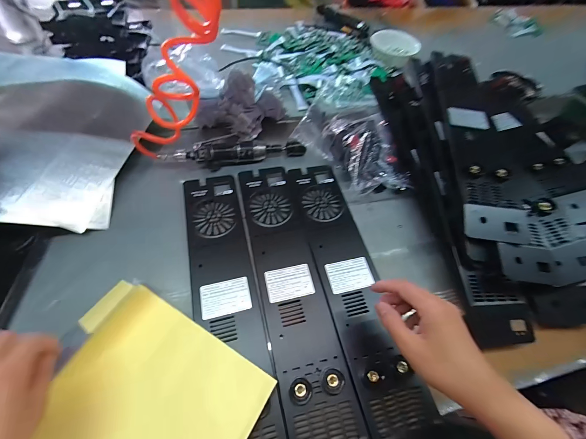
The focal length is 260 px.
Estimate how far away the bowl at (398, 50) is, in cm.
79.0
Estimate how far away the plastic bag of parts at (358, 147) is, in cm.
56.4
